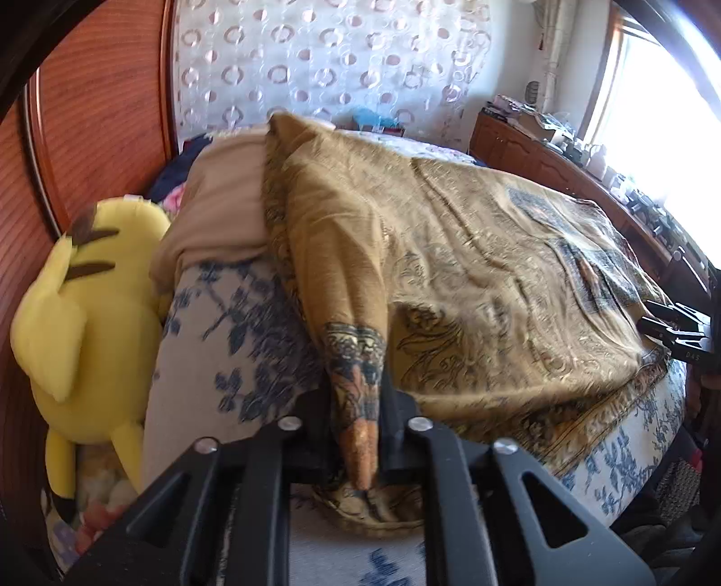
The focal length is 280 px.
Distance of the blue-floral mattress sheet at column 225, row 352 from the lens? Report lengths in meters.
0.127
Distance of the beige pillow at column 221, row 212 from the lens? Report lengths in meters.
0.167
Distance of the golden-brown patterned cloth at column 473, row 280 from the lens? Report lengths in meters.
0.173
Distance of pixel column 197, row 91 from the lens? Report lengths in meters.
1.252
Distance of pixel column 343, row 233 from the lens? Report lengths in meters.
0.122
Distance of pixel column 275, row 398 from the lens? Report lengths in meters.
0.117
